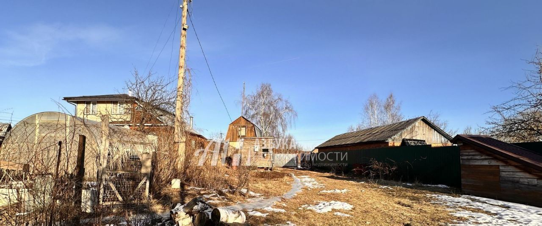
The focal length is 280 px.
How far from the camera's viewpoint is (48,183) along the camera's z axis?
3.78 m

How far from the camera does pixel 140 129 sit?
14133mm

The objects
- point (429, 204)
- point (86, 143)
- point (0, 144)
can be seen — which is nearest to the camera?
point (429, 204)

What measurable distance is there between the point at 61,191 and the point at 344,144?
23.5 meters

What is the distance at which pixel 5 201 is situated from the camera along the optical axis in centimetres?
446

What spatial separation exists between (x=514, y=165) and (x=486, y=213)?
2.44 metres

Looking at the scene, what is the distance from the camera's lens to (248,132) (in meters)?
38.0

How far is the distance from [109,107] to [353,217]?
26251 mm

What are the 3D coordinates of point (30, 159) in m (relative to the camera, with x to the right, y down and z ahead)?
(-3.13, 0.61, 3.63)

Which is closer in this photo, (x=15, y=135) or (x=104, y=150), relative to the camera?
(x=104, y=150)

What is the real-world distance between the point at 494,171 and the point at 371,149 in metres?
9.65

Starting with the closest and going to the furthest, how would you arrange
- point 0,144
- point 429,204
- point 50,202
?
point 50,202 → point 429,204 → point 0,144

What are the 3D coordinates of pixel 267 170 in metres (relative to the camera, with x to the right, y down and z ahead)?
(-0.23, 4.26, 20.64)

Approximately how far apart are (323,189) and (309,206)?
382 centimetres

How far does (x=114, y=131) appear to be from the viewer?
6453 millimetres

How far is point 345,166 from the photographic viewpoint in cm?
2147

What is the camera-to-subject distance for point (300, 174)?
64.8ft

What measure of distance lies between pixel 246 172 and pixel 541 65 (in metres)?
13.2

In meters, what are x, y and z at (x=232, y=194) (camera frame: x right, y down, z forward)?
(-1.17, 2.45, 8.41)

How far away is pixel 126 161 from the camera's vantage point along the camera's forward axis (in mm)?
6527

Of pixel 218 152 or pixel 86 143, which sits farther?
pixel 218 152

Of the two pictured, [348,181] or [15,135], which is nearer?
[15,135]

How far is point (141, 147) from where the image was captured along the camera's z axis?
705 cm
